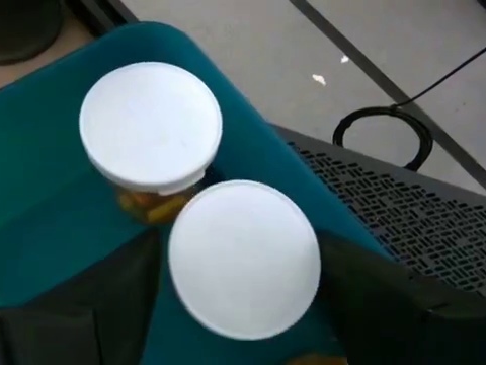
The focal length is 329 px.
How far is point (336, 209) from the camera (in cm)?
10.4
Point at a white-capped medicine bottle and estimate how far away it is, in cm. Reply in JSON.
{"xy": [244, 256], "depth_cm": 8.6}
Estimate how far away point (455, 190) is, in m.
0.524
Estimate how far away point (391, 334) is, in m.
0.067
